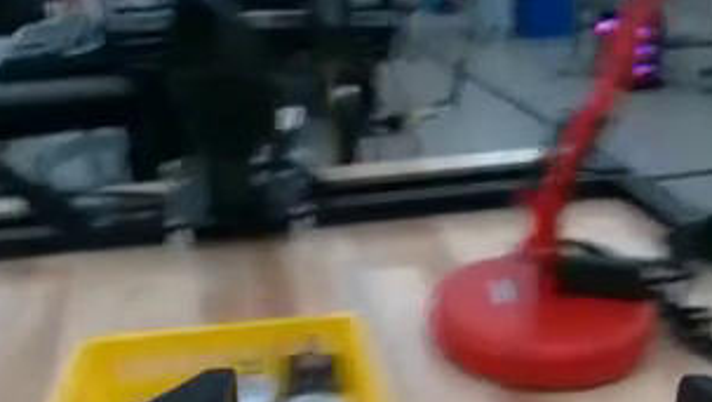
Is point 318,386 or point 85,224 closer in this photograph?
point 318,386

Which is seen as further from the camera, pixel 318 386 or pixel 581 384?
pixel 581 384

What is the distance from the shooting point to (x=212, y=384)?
0.324ft

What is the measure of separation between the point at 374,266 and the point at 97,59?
668 millimetres

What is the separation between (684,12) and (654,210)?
465.1 cm

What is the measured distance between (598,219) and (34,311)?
49.0 centimetres

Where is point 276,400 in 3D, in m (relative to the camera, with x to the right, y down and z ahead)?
(-0.042, 0.105, 0.394)

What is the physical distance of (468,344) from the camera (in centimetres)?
46.9

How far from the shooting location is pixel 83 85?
1093 millimetres

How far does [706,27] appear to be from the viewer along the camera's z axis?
15.907ft

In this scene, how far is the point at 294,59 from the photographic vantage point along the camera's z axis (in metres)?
0.50

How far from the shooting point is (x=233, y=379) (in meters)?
0.10

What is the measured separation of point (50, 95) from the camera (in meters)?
1.08

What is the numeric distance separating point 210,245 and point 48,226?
0.15 metres

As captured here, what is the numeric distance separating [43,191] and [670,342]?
0.51 m

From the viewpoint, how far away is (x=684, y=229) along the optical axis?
612mm

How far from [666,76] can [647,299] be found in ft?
15.79

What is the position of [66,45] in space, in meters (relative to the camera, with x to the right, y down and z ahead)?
(-0.426, -0.227, 1.173)

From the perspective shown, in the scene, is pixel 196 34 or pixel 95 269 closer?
pixel 196 34

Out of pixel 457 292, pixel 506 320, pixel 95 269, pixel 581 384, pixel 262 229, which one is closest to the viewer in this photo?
pixel 581 384

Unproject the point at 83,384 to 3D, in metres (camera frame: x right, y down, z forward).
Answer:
(-0.143, 0.097, 0.401)

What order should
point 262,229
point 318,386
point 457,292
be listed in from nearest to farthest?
point 318,386 < point 457,292 < point 262,229

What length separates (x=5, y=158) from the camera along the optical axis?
0.65m
